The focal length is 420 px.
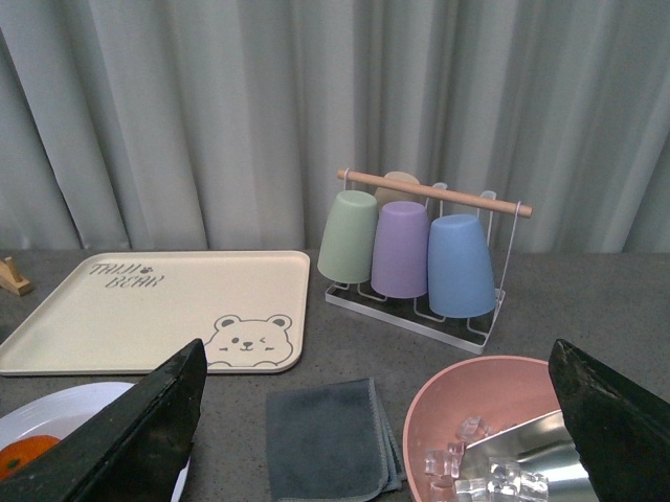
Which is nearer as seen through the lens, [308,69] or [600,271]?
[308,69]

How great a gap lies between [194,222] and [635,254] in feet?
2.573

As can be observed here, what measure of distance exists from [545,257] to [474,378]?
1.461ft

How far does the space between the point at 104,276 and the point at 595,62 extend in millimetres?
818

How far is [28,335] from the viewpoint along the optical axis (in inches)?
22.00

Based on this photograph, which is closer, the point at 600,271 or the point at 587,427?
the point at 587,427

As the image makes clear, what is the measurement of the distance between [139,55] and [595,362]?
65.1 cm

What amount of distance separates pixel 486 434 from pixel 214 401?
0.286 metres

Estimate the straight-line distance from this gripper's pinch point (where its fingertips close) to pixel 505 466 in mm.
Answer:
304

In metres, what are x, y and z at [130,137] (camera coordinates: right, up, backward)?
(-0.310, 0.179, -0.626)

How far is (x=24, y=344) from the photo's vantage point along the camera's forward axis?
544 millimetres

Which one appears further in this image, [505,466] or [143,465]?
[505,466]

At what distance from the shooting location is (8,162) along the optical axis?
2.189 ft

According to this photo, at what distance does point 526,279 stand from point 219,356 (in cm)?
48.6

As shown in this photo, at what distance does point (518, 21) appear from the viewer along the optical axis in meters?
0.579

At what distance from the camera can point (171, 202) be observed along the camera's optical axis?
2.293 ft

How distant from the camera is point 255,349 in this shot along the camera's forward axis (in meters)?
0.527

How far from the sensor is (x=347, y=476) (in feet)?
1.240

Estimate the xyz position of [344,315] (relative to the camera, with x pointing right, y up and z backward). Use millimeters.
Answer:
(13, -85, -591)

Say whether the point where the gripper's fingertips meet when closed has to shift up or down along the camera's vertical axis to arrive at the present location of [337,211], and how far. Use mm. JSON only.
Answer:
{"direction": "up", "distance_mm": 79}

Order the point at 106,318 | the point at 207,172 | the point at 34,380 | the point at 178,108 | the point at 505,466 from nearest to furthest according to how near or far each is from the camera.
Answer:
the point at 505,466, the point at 34,380, the point at 106,318, the point at 178,108, the point at 207,172

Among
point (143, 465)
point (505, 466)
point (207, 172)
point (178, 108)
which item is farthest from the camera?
point (207, 172)

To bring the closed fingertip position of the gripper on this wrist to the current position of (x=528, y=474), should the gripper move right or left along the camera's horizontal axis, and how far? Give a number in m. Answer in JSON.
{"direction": "right", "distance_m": 0.141}

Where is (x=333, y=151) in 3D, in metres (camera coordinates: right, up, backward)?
(-0.003, 0.171, -0.680)

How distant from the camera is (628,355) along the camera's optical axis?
52.0cm

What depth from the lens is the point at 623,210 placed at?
714 millimetres

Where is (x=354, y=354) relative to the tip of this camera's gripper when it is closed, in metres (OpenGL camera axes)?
(0.016, -0.101, -0.424)
